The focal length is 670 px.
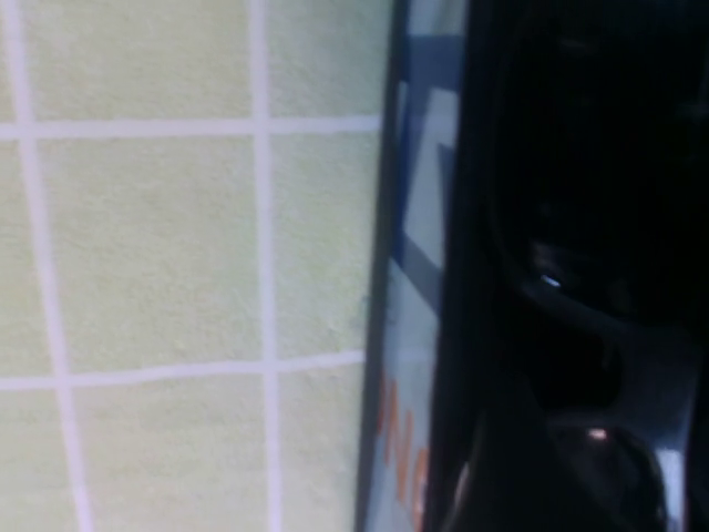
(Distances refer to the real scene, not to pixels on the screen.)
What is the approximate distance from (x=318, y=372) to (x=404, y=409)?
0.023 meters

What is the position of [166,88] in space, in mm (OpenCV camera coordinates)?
(-32, -33, 115)

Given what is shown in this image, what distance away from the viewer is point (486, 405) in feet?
0.321

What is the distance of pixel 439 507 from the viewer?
11.2cm

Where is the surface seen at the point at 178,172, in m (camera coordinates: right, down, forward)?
(-0.031, -0.019, 0.120)

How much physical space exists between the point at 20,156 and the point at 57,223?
13mm

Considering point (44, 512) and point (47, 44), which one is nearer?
point (47, 44)

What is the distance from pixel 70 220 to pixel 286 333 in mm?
44

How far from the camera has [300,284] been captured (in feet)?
0.427

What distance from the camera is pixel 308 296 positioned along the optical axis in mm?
131

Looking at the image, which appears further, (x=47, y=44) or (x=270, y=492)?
(x=270, y=492)

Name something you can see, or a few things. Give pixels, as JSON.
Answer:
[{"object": "glasses", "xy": [576, 300]}]

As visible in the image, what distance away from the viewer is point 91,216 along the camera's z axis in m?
0.120

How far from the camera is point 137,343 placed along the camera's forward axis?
0.129 m

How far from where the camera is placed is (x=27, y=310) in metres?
0.124

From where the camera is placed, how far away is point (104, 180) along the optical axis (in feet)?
0.389

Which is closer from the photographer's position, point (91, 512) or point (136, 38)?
point (136, 38)

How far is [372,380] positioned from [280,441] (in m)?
0.023
